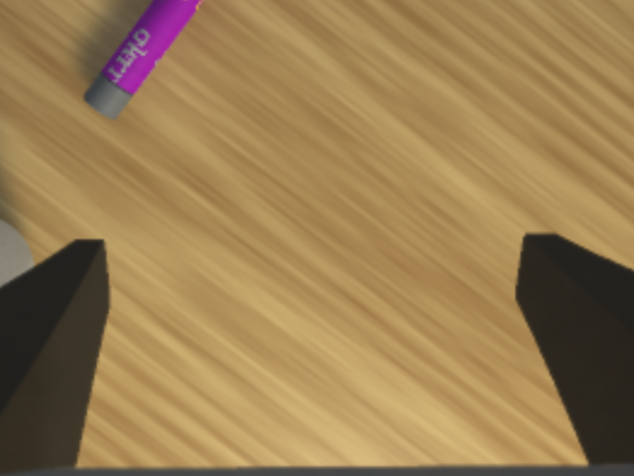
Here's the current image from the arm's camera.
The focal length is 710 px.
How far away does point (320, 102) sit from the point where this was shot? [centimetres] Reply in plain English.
Looks like 31.8cm.
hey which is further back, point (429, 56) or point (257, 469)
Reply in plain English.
Farther: point (429, 56)
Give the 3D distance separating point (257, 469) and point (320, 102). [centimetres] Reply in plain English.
Somewhere around 26.2cm.
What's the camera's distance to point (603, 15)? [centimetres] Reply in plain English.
Point (603, 15) sits about 32.4cm away.
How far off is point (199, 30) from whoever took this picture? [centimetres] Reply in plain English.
Maybe 30.3cm.
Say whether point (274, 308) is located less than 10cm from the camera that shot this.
No
